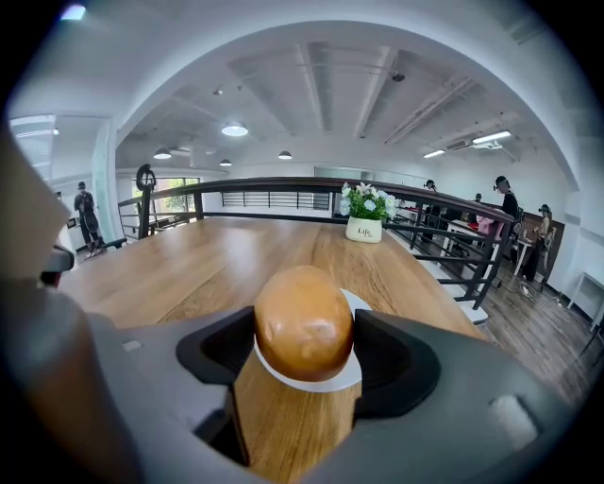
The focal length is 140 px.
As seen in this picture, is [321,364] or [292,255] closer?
[321,364]

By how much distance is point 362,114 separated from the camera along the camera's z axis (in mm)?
3078

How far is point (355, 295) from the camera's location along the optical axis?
205mm

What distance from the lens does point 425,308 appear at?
0.177 m

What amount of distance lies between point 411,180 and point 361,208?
5.569 m

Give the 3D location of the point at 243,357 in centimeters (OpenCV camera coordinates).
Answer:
(-3.5, 6.8, 6.5)

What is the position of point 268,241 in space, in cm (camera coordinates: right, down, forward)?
(-11.2, 0.5, 43.8)

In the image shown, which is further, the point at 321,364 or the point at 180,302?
the point at 180,302

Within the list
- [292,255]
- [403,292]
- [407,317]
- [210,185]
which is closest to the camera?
[407,317]

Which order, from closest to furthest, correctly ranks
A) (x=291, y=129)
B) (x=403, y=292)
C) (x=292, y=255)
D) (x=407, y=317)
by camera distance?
1. (x=407, y=317)
2. (x=403, y=292)
3. (x=292, y=255)
4. (x=291, y=129)

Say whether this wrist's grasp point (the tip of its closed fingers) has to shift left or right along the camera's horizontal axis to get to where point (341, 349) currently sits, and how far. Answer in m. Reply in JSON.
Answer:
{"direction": "right", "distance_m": 0.028}

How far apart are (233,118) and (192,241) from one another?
5.102 metres

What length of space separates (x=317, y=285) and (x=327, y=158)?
563.9 cm

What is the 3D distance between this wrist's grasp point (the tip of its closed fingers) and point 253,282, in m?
0.164

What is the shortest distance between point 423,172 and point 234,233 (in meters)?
6.148

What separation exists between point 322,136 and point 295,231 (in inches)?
214.94

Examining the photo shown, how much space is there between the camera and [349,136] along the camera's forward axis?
4295mm

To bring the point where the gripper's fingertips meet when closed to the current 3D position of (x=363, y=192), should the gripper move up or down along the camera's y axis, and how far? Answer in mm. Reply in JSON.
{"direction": "up", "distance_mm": 204}

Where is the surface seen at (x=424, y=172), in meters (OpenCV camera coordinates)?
(4.292, -2.416, 3.915)

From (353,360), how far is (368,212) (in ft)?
1.277

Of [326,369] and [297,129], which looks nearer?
[326,369]

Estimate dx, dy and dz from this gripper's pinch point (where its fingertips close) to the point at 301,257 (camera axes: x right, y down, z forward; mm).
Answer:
(0, -10, 237)

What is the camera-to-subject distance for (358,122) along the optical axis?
3.652 meters

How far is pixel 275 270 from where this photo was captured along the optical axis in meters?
0.283

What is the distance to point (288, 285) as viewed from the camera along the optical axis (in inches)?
3.66

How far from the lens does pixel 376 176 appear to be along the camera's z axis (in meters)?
4.520

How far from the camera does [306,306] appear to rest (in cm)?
7.4
